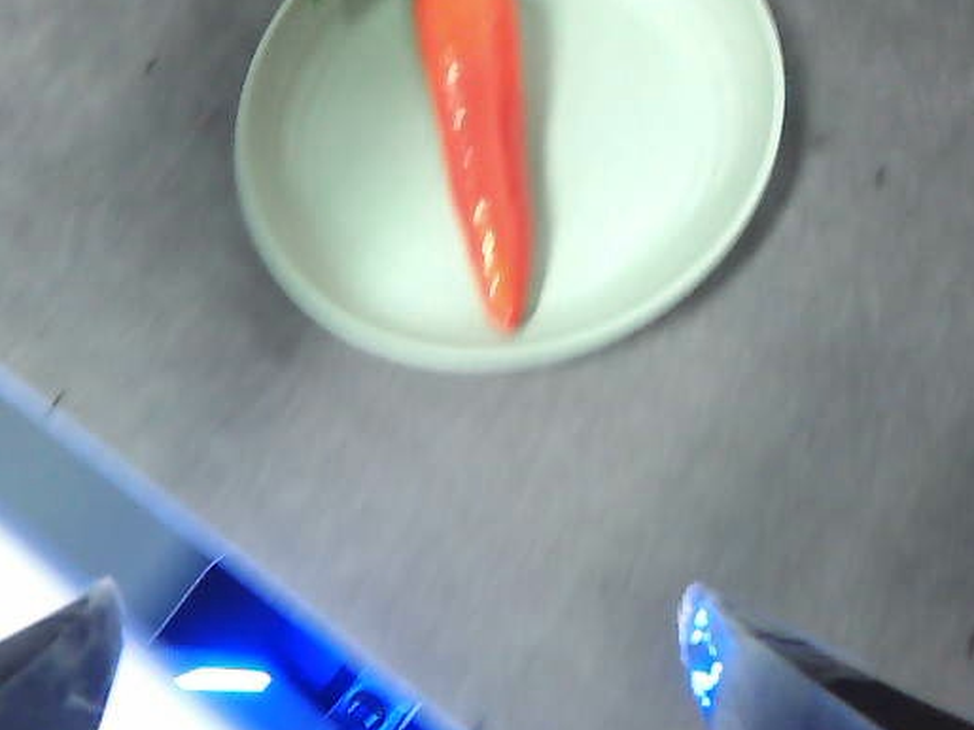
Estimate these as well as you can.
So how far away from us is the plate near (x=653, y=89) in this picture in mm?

320

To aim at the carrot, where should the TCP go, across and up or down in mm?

23 right, then 99 up

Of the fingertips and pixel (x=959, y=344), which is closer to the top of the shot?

Pixel (x=959, y=344).

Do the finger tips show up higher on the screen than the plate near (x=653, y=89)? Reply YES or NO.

NO.

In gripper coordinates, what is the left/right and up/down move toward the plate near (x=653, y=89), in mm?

93 right, then 81 up

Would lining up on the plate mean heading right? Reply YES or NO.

YES.

